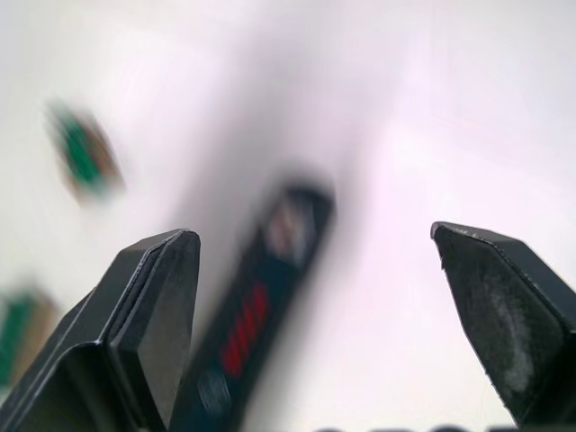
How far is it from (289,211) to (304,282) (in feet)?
0.131

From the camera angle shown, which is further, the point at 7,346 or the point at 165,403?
the point at 7,346

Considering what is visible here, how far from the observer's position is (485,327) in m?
0.078

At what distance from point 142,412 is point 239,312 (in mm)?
120

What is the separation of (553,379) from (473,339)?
0.023 m

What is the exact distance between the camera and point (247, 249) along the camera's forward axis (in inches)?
7.62

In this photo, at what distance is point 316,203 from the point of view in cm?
20.4

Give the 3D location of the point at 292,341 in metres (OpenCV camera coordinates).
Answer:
(0.002, 0.066, 0.180)

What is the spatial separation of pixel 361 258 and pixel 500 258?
0.123 metres

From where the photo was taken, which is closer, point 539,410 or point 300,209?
point 539,410

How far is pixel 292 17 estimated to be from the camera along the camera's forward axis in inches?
10.47

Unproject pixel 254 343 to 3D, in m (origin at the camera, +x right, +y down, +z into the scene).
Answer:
(-0.017, 0.066, 0.178)

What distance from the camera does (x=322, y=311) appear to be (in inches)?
7.28

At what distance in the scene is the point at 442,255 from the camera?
9.8 centimetres

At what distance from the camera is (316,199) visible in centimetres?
20.5

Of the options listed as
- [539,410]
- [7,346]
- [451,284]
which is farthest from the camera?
[7,346]

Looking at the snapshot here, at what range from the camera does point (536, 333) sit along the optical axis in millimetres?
63

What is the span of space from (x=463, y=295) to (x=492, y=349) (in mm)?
15

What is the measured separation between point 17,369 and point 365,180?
211 millimetres

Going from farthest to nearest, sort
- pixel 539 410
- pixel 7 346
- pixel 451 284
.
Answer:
pixel 7 346 > pixel 451 284 > pixel 539 410

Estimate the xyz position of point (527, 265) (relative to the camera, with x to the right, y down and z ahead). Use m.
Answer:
(0.048, 0.010, 0.070)

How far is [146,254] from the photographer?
73 millimetres

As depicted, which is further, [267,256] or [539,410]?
[267,256]
